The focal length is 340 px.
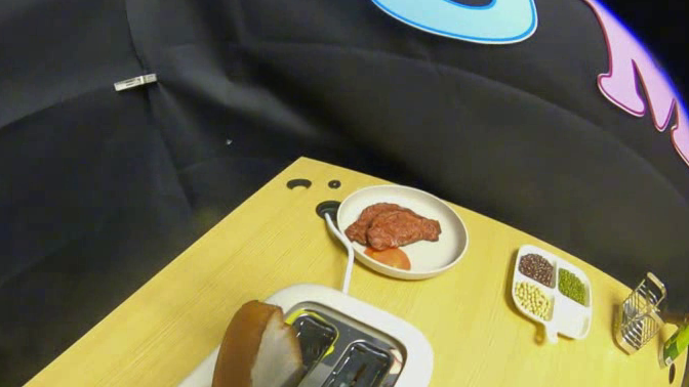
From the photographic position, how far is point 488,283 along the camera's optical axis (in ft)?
1.532

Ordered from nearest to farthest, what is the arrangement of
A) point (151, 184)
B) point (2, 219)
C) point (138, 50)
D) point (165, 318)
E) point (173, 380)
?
point (173, 380) → point (165, 318) → point (2, 219) → point (138, 50) → point (151, 184)

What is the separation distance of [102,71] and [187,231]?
56.8 centimetres

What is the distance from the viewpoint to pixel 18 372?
1.352 ft

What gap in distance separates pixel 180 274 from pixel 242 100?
505 mm

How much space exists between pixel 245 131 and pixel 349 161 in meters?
0.271

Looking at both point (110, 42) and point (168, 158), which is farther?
point (168, 158)

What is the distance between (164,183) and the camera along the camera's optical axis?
0.788 meters

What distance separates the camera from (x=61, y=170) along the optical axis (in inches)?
20.68

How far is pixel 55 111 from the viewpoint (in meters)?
0.489

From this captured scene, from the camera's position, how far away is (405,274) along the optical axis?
444 mm

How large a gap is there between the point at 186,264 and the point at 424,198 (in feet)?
1.391

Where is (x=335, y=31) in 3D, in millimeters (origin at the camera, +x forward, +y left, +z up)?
(579, -13, 357)

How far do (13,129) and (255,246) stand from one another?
0.554 meters

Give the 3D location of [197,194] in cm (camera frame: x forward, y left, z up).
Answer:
(85.3, 39.4, 0.7)

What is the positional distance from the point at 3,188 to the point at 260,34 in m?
0.645

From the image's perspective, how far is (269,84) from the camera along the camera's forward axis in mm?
709

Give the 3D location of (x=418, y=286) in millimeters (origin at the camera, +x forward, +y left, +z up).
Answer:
(451, -110, -140)

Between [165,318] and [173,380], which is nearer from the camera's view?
[173,380]

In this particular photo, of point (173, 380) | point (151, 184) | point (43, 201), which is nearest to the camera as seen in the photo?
point (173, 380)

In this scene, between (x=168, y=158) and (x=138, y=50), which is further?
(x=168, y=158)

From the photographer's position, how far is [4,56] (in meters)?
0.343

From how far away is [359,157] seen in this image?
727 mm
